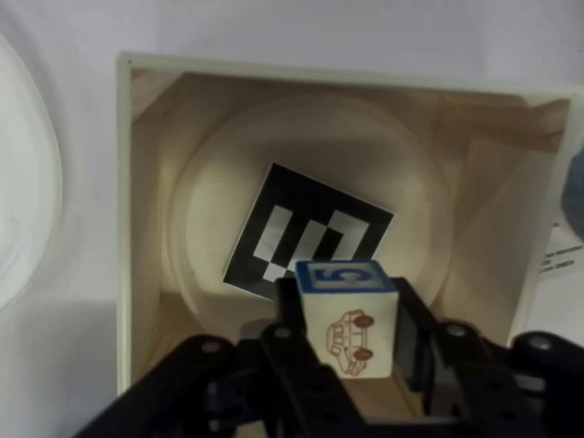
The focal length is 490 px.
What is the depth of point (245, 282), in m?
0.216
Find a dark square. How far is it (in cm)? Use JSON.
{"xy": [312, 210], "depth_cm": 20.6}
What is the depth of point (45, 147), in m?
0.187
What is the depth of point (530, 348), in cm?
11.7
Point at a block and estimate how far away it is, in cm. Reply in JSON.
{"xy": [348, 292], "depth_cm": 14.9}
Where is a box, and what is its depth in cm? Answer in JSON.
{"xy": [485, 129], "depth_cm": 18.2}
